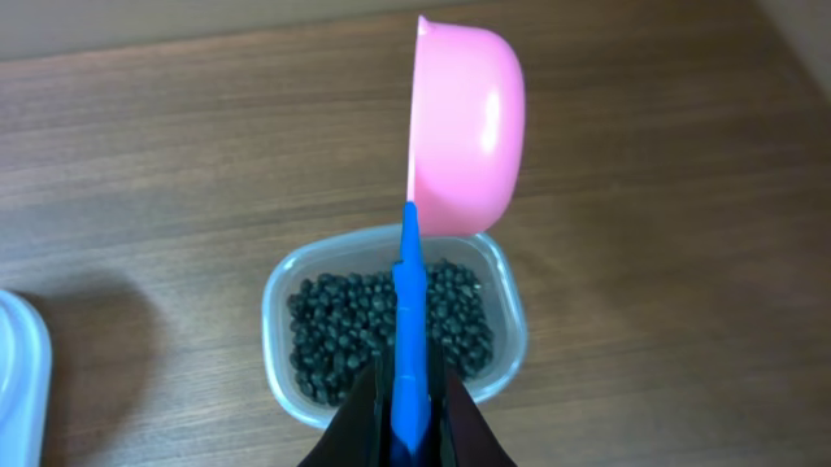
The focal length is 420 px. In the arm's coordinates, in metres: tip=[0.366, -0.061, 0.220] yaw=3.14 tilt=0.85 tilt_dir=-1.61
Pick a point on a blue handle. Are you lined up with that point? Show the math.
Blue handle: pixel (410, 400)
Going straight down, the gripper lands at: (410, 387)
Offset right in the picture ≈ -0.001 m
Offset up in the picture ≈ -0.003 m
Picture right, in the arm's axes = (cos(yaw), sin(yaw)) = (cos(3.14), sin(3.14)) = (-1.000, 0.002)
Picture up, in the arm's axes = (-sin(yaw), cos(yaw)) = (-0.002, -1.000)
Move = offset right * picture right + offset up * picture up = -0.001 * (-1.000, 0.002) + (-0.003) * (-0.002, -1.000) = (0.001, 0.003) m
Goal = tip + move = (0.366, -0.061) + (0.001, 0.003) = (0.367, -0.058) m
Length of the move = sqrt(0.001^2 + 0.003^2) = 0.003 m
Lined up (within 0.02 m)? 0.003 < 0.02, so yes
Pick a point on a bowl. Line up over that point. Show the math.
Bowl: pixel (359, 252)
Going straight down, the gripper lands at: (410, 387)
Offset right in the picture ≈ -0.029 m
Offset up in the picture ≈ 0.099 m
Picture right, in the arm's axes = (cos(yaw), sin(yaw)) = (cos(3.14), sin(3.14)) = (-1.000, 0.002)
Picture up, in the arm's axes = (-sin(yaw), cos(yaw)) = (-0.002, -1.000)
Move = offset right * picture right + offset up * picture up = -0.029 * (-1.000, 0.002) + 0.099 * (-0.002, -1.000) = (0.029, -0.099) m
Goal = tip + move = (0.366, -0.061) + (0.029, -0.099) = (0.395, -0.160) m
Length of the move = sqrt(0.029^2 + (-0.099)^2) = 0.103 m
Lined up before moving (within 0.02 m)? 0.103 >= 0.02, so no
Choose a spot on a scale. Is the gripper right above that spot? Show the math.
Scale: pixel (24, 335)
Going straight down, the gripper lands at: (410, 387)
Offset right in the picture ≈ -0.266 m
Offset up in the picture ≈ 0.046 m
Picture right, in the arm's axes = (cos(yaw), sin(yaw)) = (cos(3.14), sin(3.14)) = (-1.000, 0.002)
Picture up, in the arm's axes = (-sin(yaw), cos(yaw)) = (-0.002, -1.000)
Move = offset right * picture right + offset up * picture up = -0.266 * (-1.000, 0.002) + 0.046 * (-0.002, -1.000) = (0.266, -0.047) m
Goal = tip + move = (0.366, -0.061) + (0.266, -0.047) = (0.632, -0.108) m
Length of the move = sqrt(0.266^2 + (-0.047)^2) = 0.270 m
Lined up (within 0.02 m)? 0.270 >= 0.02, so no
